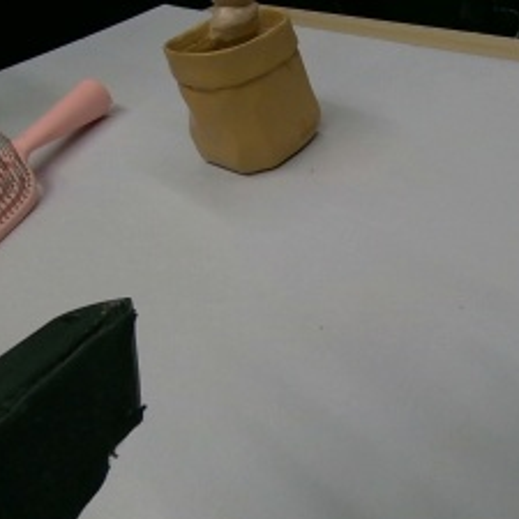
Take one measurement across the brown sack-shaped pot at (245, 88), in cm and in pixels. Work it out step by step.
Physical size ≈ 7.2 cm
Edge pixels: (190, 110), (304, 73)
Apparent size = √((304 − 190)² + (110 − 73)²) = 120 px
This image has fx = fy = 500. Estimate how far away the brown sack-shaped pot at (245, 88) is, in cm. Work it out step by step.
Distance from the camera = focal length × physical size / apparent size = 500 × 7.2 / 120 = 30.0 cm
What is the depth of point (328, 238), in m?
0.262
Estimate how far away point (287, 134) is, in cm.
31.1
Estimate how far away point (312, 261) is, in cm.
25.0
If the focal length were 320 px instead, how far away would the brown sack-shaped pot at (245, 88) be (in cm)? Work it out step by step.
Distance from the camera = focal length × physical size / apparent size = 320 × 7.2 / 120 = 19.2 cm
